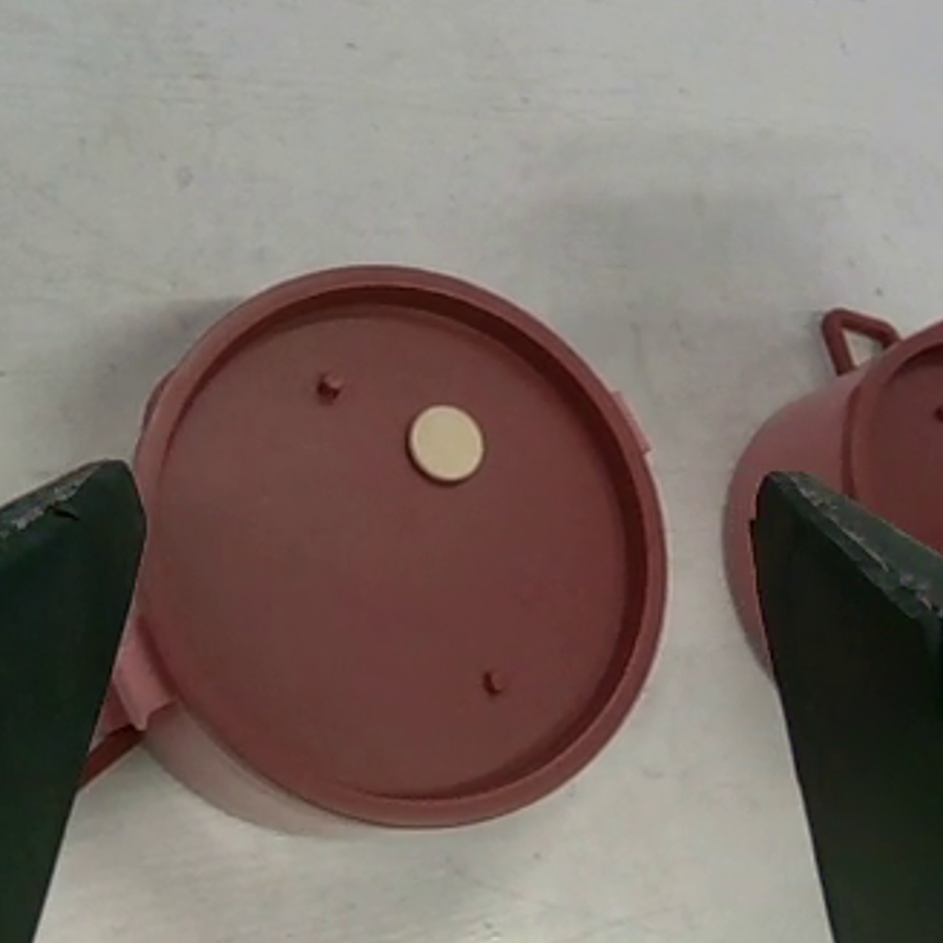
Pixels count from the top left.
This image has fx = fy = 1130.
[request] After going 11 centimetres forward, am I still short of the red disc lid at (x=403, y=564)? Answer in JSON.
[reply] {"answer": false}
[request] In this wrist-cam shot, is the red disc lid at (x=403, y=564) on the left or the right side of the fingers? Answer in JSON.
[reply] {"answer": "left"}
